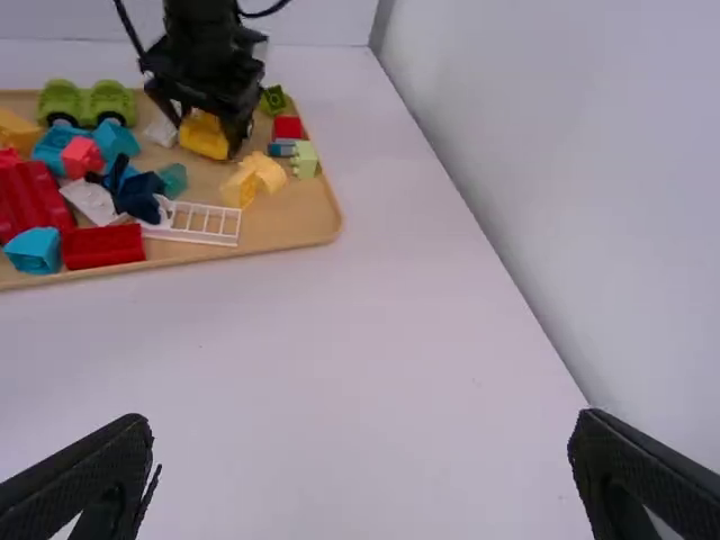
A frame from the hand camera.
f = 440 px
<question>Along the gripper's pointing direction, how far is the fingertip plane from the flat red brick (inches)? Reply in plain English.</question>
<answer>Looks like 11.4in.</answer>
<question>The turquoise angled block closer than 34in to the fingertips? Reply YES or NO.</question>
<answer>YES</answer>
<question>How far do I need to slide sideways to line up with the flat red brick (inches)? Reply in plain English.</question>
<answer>Roughly 9.0in left for the flat red brick.</answer>
